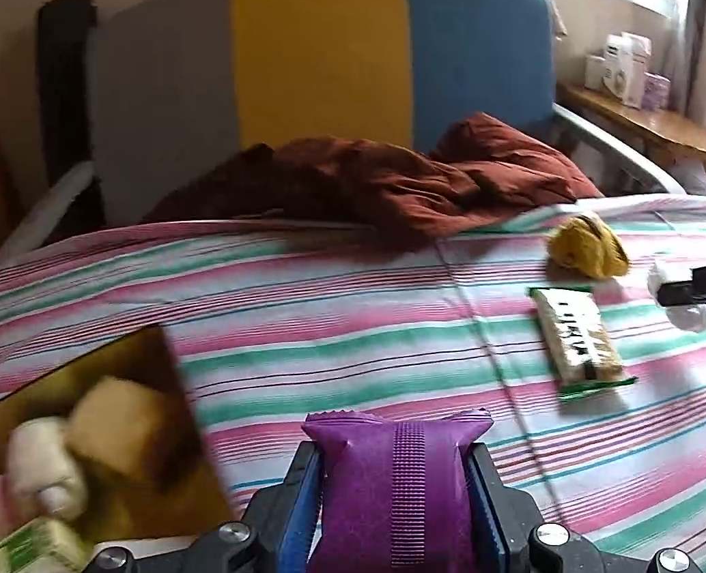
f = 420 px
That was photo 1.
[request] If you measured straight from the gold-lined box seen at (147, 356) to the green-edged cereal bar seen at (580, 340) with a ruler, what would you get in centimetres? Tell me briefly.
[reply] Somewhere around 30.0 centimeters.
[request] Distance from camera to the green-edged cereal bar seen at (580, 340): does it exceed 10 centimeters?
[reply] yes
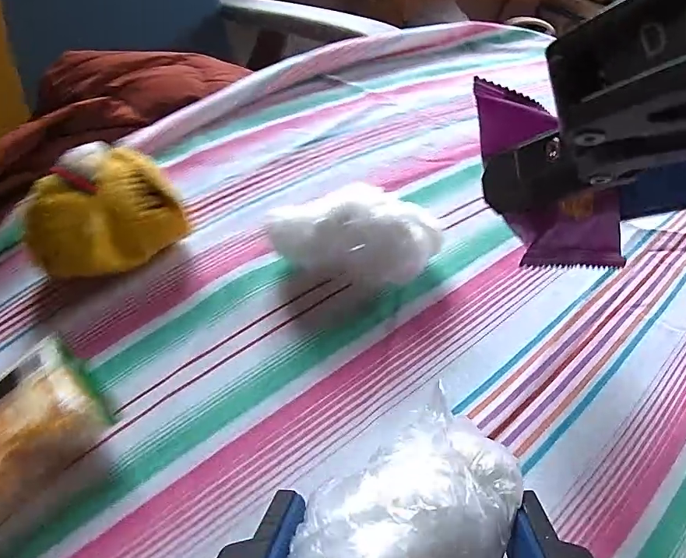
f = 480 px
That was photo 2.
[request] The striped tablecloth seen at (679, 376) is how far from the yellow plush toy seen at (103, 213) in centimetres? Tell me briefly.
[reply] Roughly 24.9 centimeters.
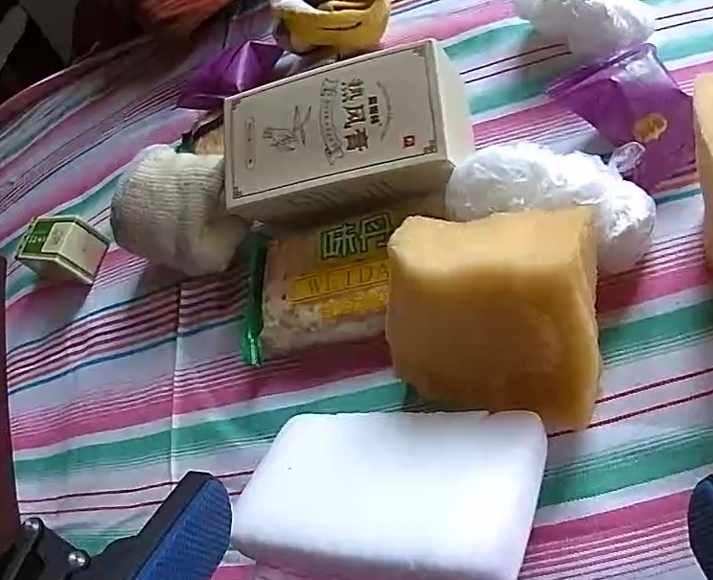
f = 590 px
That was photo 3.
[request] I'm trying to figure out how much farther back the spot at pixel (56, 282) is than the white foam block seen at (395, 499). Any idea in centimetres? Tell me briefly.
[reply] Around 20.1 centimeters deeper.
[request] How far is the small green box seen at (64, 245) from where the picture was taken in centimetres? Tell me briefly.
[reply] Somewhere near 31.9 centimeters.
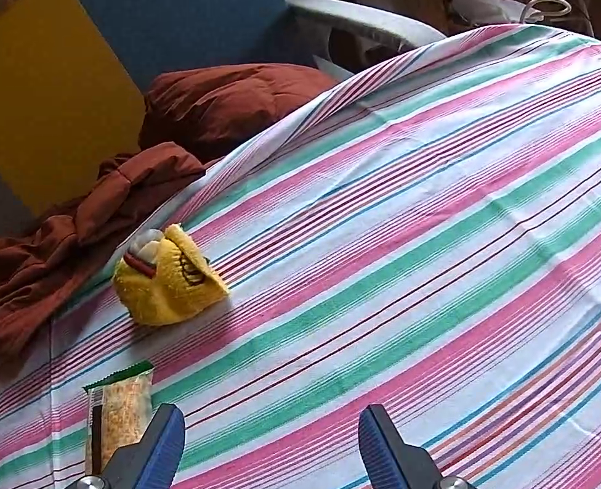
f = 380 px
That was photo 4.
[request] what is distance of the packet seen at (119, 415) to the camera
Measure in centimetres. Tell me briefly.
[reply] Around 19.1 centimeters.
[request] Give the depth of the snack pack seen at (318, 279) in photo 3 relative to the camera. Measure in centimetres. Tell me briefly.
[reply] Roughly 23.9 centimeters.
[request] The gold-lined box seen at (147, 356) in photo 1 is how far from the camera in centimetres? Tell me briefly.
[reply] Its depth is about 25.6 centimeters.
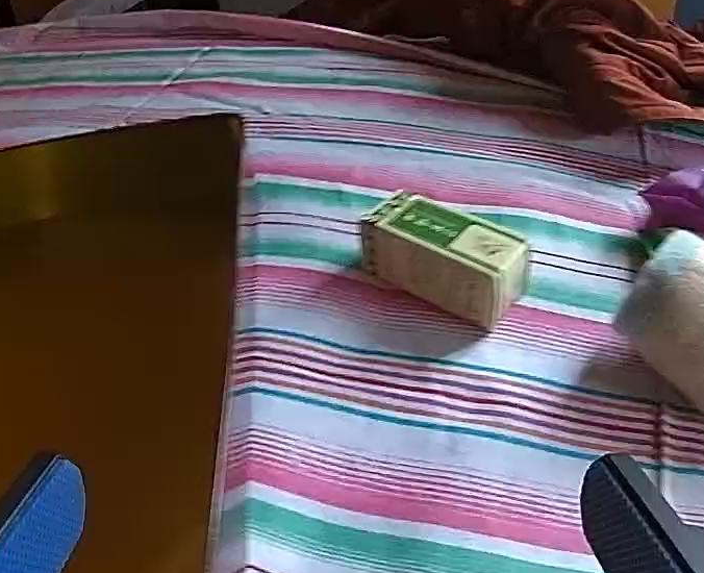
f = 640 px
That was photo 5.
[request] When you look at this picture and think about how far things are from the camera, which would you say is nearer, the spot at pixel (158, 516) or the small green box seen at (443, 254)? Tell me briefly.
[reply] The spot at pixel (158, 516) is nearer.
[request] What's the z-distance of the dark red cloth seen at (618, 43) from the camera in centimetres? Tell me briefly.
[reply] Around 37.3 centimeters.
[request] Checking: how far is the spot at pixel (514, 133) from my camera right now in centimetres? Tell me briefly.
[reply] That's 38.8 centimeters.
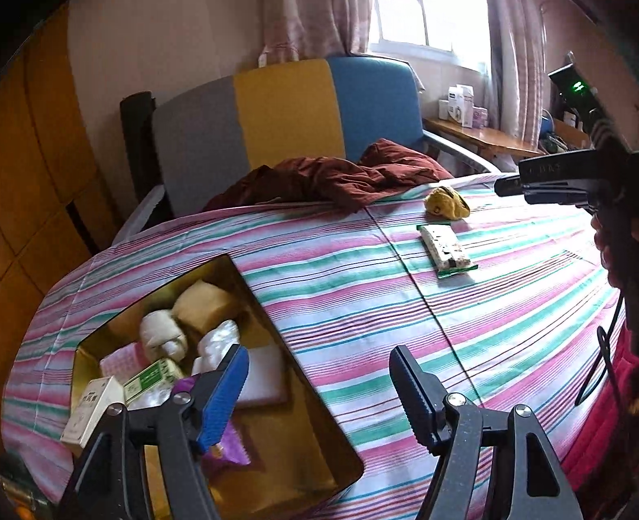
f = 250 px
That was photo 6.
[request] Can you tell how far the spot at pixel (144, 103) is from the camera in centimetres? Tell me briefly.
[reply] It's 76.2 centimeters away.
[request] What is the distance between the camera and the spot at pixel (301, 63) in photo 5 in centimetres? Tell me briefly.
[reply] Depth: 47.5 centimeters.
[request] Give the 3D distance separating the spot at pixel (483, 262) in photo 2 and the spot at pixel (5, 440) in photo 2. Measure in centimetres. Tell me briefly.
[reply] Looks like 20.3 centimeters.
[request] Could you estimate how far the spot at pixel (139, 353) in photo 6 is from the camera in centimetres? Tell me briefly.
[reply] It's 22.4 centimeters away.
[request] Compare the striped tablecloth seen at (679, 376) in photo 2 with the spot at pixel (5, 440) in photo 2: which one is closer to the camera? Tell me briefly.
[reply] The spot at pixel (5, 440) in photo 2, it seems.
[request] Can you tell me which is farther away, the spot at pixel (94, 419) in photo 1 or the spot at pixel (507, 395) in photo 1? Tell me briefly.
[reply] I think the spot at pixel (507, 395) in photo 1.
